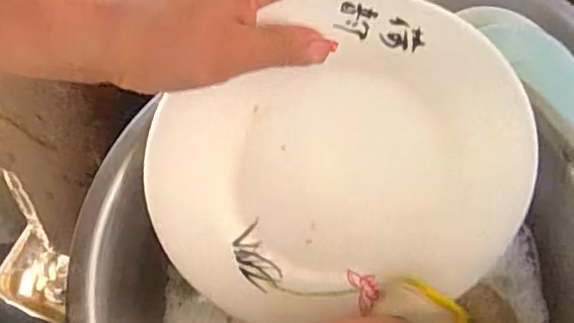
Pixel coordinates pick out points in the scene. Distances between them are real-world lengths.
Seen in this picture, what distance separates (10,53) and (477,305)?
0.349 metres

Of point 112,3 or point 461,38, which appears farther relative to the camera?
point 461,38

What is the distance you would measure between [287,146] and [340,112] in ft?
0.135

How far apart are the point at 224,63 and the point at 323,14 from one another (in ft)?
0.211

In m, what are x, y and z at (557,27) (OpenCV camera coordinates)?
(0.332, -0.164, 0.719)

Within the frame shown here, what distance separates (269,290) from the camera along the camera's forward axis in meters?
0.422

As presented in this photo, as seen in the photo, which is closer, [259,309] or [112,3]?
[112,3]

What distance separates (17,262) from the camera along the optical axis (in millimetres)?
1094

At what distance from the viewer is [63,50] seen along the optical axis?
0.306 metres

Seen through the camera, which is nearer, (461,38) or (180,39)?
(180,39)

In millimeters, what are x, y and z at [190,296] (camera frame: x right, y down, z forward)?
(-71, 100, 437)

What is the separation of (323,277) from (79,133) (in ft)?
2.169

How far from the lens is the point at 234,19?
31.5 cm

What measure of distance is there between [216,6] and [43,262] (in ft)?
2.994

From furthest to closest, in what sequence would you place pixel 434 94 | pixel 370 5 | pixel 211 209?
1. pixel 211 209
2. pixel 434 94
3. pixel 370 5

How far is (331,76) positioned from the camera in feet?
1.178

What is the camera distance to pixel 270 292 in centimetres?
42.3

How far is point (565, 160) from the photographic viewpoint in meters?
0.380

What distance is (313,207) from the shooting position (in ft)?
1.336

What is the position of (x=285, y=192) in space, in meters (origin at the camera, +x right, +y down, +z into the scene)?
(-0.001, 0.021, 0.402)

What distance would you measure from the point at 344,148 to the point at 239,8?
0.118 metres

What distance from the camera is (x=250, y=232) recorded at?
41.0cm

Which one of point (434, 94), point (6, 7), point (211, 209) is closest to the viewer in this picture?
point (6, 7)
